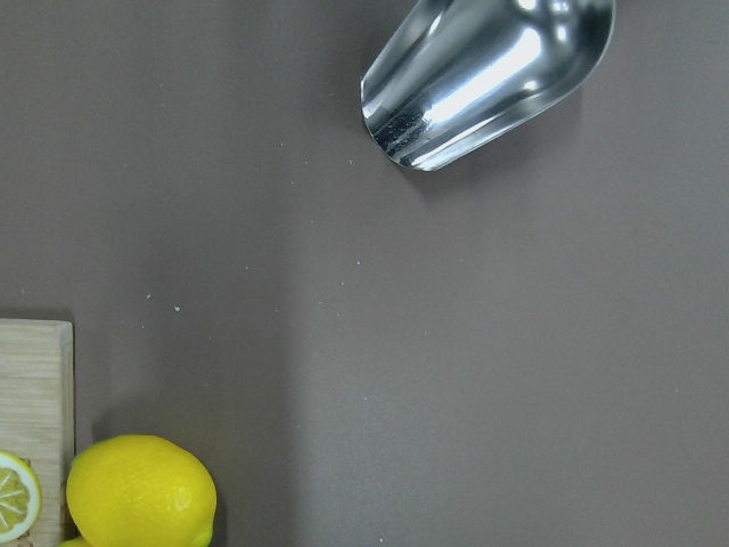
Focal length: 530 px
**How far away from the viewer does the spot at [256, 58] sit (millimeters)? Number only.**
328

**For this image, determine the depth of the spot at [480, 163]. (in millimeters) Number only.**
330

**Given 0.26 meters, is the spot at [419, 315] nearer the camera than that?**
Nope.

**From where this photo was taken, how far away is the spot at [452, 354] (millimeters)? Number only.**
338

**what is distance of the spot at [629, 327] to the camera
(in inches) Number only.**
13.2

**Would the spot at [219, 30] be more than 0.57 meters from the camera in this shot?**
Nope.

